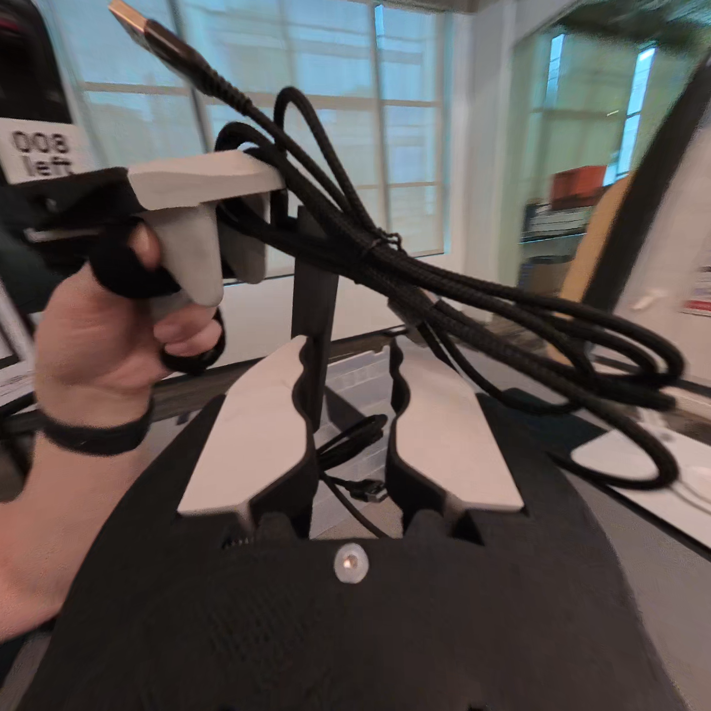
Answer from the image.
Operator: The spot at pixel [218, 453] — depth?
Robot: around 74mm
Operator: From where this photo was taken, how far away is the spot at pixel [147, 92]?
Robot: around 2092mm
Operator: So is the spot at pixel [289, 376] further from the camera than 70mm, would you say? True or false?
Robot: true
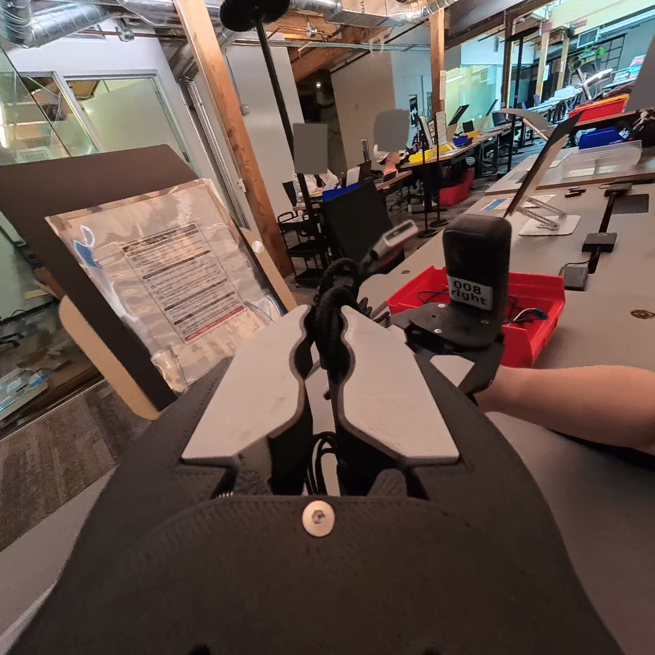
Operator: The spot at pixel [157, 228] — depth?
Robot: around 444mm
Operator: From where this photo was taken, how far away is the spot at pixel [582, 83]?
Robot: around 3801mm
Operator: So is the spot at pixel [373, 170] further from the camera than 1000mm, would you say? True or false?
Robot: true
